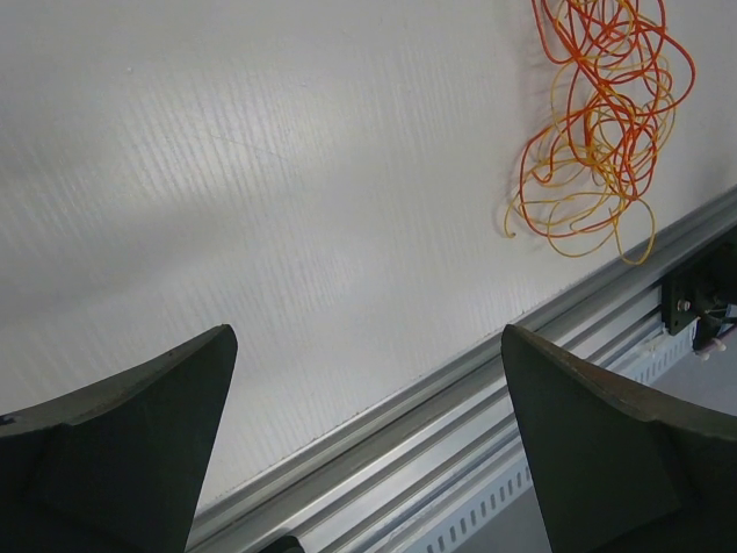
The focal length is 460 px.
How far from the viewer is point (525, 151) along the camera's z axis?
0.307 m

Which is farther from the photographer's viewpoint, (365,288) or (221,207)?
(365,288)

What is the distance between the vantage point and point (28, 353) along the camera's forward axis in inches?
7.19

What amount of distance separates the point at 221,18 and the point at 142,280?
0.385ft

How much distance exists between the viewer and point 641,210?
400 mm

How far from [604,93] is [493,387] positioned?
216mm

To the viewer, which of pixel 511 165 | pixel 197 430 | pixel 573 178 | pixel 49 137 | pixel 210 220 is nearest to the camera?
pixel 197 430

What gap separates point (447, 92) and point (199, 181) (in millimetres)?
149

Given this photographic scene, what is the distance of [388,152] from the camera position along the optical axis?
25.1 cm

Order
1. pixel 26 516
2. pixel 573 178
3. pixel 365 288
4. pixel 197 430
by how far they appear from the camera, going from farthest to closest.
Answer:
pixel 573 178 → pixel 365 288 → pixel 197 430 → pixel 26 516

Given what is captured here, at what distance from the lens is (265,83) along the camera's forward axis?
20.8cm

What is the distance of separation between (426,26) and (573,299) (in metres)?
0.246

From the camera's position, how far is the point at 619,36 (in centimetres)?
32.7

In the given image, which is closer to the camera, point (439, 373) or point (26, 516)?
point (26, 516)

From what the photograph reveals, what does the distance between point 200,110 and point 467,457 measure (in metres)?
0.297

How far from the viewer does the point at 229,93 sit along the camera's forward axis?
0.201 metres

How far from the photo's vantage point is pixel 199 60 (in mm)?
192

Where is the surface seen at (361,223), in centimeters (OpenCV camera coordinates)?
(-0.4, -2.9, 25.2)

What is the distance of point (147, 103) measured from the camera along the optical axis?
0.186m

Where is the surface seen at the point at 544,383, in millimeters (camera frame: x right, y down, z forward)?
(44, 27, 114)

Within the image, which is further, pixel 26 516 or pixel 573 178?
pixel 573 178

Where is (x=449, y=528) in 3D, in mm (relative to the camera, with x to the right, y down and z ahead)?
(64, 198, 353)

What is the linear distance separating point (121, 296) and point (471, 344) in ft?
0.732
